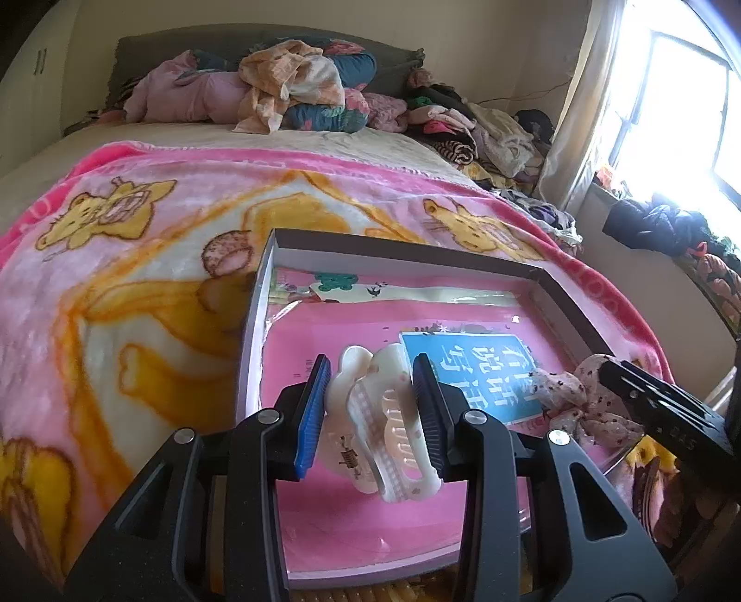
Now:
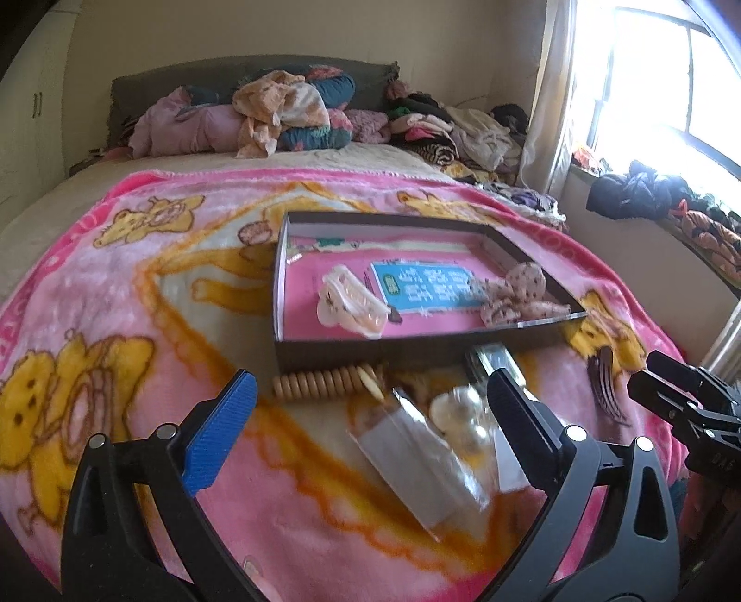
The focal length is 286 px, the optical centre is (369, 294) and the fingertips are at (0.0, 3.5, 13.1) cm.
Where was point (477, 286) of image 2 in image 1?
[541, 382]
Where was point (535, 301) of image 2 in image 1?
[608, 413]
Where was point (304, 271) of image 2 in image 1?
[294, 342]
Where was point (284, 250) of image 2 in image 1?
[264, 296]
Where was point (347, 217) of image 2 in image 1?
[363, 245]
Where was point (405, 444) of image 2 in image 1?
out of view
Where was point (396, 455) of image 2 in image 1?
out of view
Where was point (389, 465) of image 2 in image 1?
out of view
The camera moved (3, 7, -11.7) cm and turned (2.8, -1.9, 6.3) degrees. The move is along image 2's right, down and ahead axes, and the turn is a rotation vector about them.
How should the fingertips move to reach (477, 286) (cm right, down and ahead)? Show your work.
Same point in image 1: (541, 382)
Lens distortion: too large to triangulate
Estimated depth ≈ 28.4 cm
Right of the camera ≈ 11.2 cm
Down from the camera ≈ -0.9 cm
From the fingertips = (right, down, depth) - fingertips = (11.2, -0.9, 28.4) - (0.0, 3.5, 13.1) = (11.2, -4.4, 15.3) cm
Is that point where the fingertips would close? no
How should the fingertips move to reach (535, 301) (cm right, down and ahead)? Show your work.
Same point in image 1: (608, 413)
Lens distortion: too large to triangulate
Estimated depth ≈ 25.7 cm
Right of the camera ≈ 16.9 cm
Down from the camera ≈ 0.7 cm
From the fingertips = (right, down, depth) - fingertips = (16.9, 0.7, 25.7) - (0.0, 3.5, 13.1) = (16.9, -2.8, 12.6) cm
Is that point where the fingertips would close? no
